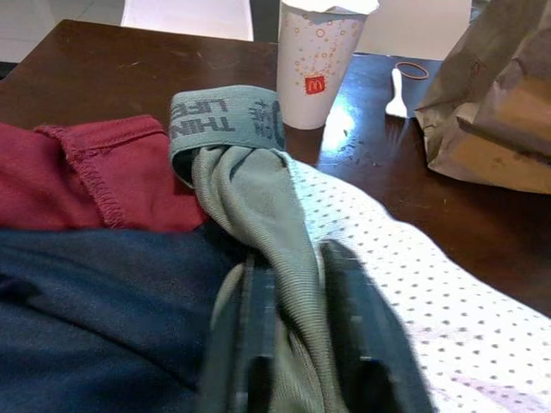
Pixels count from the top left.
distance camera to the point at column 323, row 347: 74 millimeters
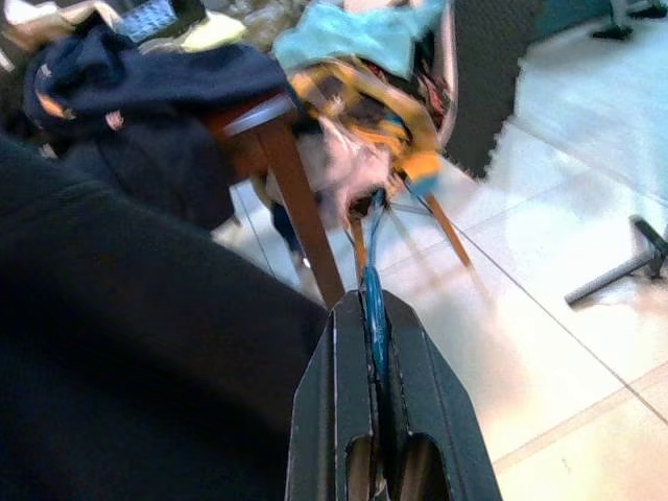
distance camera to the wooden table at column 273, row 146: 506 millimeters
